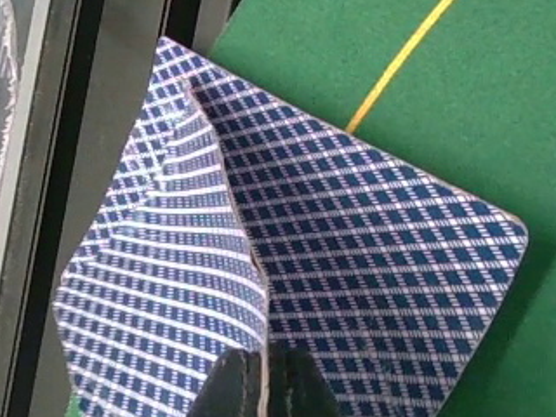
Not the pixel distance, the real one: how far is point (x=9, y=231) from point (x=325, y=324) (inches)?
Approximately 3.9 inches
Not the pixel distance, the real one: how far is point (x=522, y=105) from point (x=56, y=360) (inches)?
Approximately 4.8 inches
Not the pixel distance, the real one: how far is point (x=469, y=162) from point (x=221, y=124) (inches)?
Approximately 1.8 inches
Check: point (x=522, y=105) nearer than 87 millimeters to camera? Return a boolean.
False
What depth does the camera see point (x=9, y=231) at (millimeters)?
Approximately 175 millimeters
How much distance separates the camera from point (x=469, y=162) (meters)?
Approximately 0.114 meters
